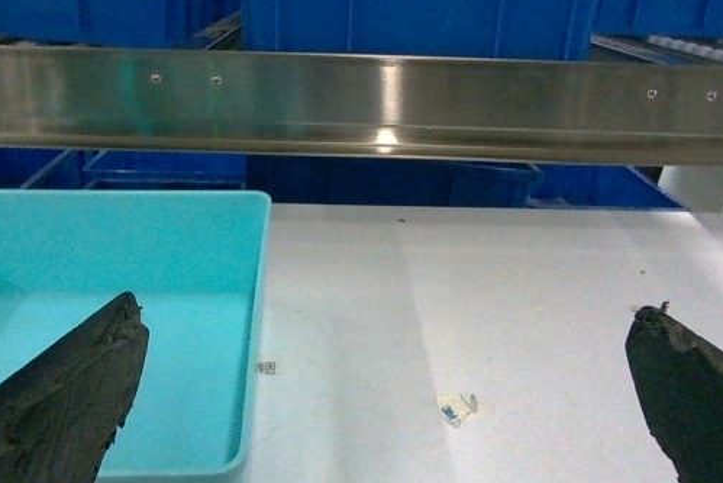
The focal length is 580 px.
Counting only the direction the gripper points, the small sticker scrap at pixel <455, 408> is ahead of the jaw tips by 19.8 centimetres.
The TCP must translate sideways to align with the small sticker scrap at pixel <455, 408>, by 7.4 centimetres to the right.
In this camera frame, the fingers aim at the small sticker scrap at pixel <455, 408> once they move down.
